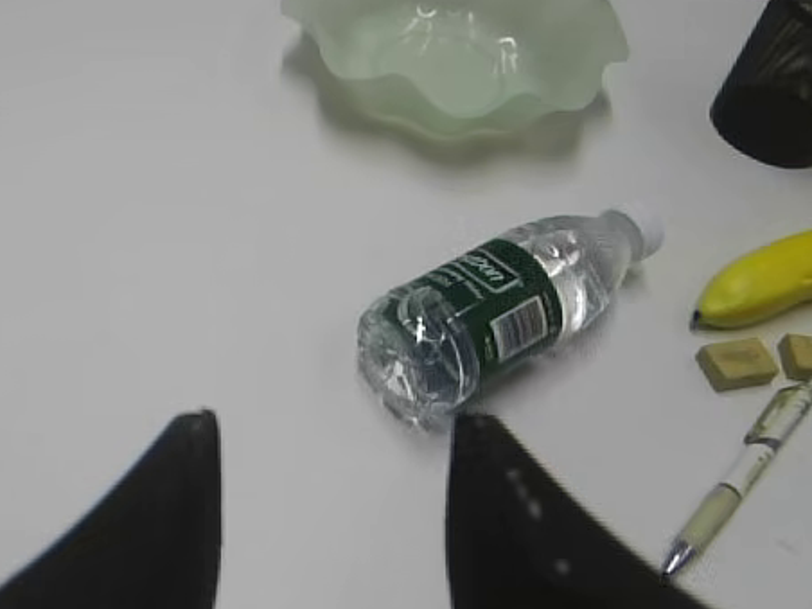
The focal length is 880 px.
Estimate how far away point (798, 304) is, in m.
0.485
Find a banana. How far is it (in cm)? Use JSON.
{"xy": [807, 266], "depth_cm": 46.6}
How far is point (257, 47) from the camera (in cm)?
59.3
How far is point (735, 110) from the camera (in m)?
0.569
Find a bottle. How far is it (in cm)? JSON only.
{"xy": [516, 297], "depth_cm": 39.3}
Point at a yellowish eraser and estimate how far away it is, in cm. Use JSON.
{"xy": [732, 365], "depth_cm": 43.7}
